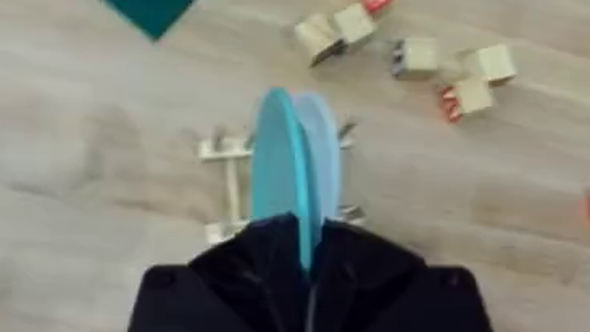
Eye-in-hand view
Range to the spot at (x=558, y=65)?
560 mm.
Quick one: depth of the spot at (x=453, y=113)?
515 mm.
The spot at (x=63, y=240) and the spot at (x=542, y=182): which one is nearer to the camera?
The spot at (x=63, y=240).
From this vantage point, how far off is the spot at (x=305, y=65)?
519 mm.
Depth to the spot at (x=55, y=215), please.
459 mm.
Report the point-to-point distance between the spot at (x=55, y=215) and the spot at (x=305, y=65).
240 mm.
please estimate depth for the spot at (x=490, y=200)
521 mm.
